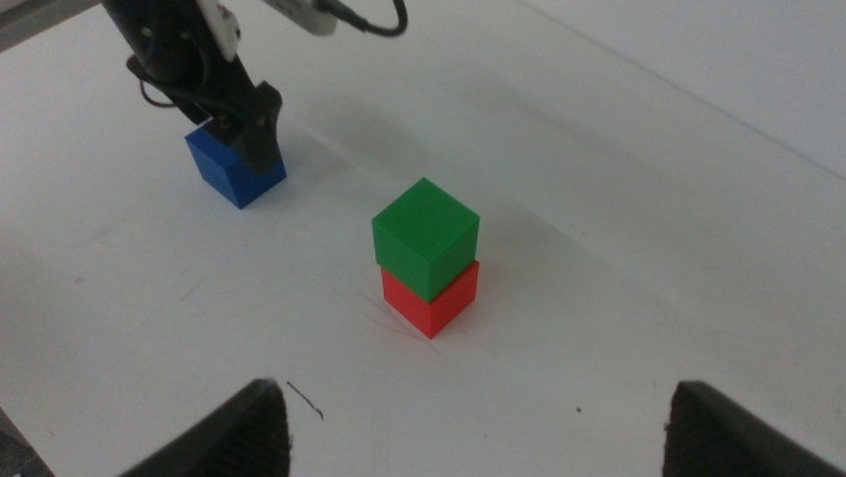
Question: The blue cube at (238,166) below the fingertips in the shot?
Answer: No.

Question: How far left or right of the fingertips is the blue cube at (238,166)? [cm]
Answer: Estimate: 17.3 cm to the left.

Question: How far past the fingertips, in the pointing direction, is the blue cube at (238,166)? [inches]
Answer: The blue cube at (238,166): 15.5 in.

